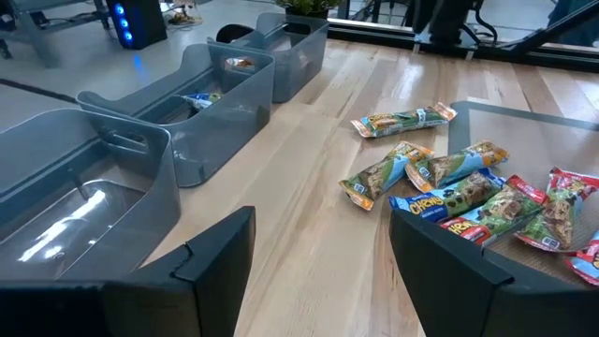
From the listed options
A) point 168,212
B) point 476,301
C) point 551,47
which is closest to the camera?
point 476,301

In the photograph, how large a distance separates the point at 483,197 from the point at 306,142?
0.204m

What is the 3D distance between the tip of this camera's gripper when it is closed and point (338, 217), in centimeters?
18.2

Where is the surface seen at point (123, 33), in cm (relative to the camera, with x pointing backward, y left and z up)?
(-259.7, 154.9, 119.5)

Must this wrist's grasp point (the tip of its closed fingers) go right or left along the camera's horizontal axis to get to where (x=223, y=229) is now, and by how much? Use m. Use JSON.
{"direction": "left", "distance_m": 0.032}

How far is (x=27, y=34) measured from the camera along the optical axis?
242.4cm

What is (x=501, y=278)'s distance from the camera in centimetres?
6.0

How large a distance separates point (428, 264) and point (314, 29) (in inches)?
21.64

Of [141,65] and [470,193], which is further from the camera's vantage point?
[141,65]

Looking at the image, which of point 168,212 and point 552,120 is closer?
point 168,212

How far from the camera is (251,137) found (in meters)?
0.387

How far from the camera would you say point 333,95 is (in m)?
0.492

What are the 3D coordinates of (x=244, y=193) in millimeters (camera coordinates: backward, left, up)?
(-312, 59, -23)

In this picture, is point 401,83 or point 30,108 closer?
point 401,83

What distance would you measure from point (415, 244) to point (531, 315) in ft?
0.125

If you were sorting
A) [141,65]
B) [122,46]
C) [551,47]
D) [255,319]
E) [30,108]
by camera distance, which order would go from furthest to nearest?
[122,46] > [141,65] > [30,108] > [551,47] > [255,319]

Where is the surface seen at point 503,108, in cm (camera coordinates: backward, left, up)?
(-46.3, -31.0, 9.7)

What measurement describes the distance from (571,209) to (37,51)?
3438mm

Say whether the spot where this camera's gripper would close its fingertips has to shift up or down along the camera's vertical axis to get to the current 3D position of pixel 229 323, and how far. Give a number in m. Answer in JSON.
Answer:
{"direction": "down", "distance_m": 0.022}

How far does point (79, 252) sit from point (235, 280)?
0.791 feet

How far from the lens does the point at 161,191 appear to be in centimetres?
24.8

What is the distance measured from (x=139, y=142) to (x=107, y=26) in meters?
3.368

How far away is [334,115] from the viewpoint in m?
0.440

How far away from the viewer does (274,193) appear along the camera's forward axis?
12.31 inches

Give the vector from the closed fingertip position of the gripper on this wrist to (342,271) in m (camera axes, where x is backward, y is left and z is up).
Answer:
(-0.134, -0.022, -0.062)

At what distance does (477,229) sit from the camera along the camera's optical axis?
0.827ft

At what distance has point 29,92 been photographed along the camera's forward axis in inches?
87.05
